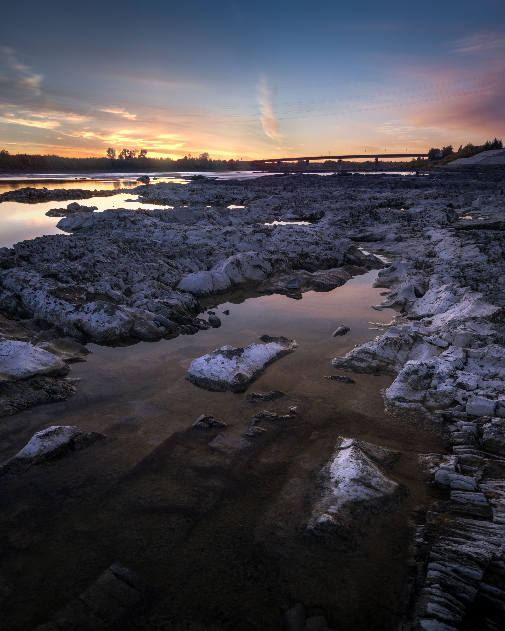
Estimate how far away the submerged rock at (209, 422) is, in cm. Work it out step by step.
Edge pixels: (196, 419), (225, 426)
Real size ≈ 30.0 cm
Apparent size = √((225 − 196)² + (426 − 419)²) = 30 px
Focal length ≈ 340 px
Depth = focal length × real size ÷ apparent size = 340 × 30.0 ÷ 30 = 340.0 cm
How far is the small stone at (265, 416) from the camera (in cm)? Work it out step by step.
Edge pixels: (251, 421), (279, 415)
Real size ≈ 29.7 cm
Apparent size = √((279 − 251)² + (421 − 415)²) = 29 px
Depth = focal length × real size ÷ apparent size = 340 × 29.7 ÷ 29 = 348.2 cm
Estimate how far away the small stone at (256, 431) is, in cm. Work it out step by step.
Edge pixels: (243, 435), (267, 430)
Real size ≈ 24.2 cm
Apparent size = √((267 − 243)² + (435 − 430)²) = 25 px
Depth = focal length × real size ÷ apparent size = 340 × 24.2 ÷ 25 = 329.1 cm
